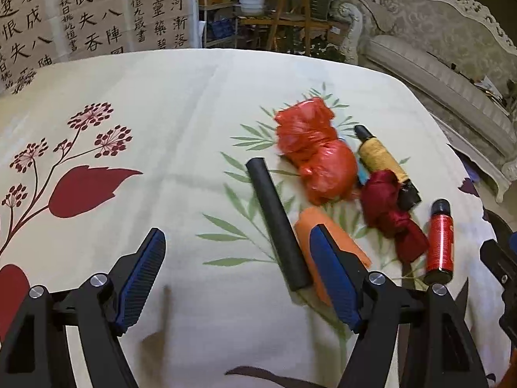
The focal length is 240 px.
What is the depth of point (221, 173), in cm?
17.9
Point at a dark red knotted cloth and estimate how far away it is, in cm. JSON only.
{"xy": [379, 194], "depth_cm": 13.6}
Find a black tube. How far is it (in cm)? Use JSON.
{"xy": [290, 259], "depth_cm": 12.9}
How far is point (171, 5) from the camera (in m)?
0.841
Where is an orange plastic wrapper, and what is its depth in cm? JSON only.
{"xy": [303, 129], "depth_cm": 16.4}
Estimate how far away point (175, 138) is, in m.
0.204
